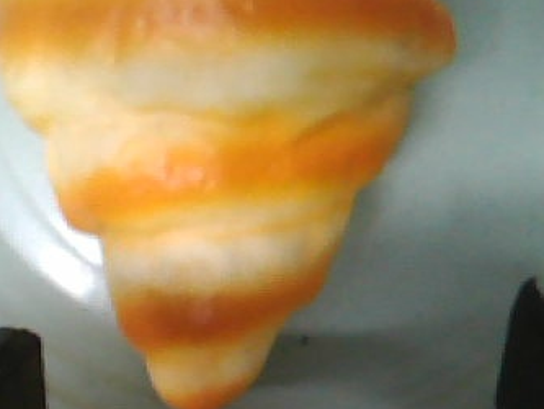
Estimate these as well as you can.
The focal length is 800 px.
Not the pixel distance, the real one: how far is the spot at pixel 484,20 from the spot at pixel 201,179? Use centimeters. 8 cm
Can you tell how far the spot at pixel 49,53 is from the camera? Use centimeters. 14 cm
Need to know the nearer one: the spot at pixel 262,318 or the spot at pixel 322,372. The spot at pixel 262,318
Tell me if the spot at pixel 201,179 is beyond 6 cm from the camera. Yes
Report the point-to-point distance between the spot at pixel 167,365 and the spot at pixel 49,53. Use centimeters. 6 cm
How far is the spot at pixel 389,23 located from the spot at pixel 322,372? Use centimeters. 8 cm
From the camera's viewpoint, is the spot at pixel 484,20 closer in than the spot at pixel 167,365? No
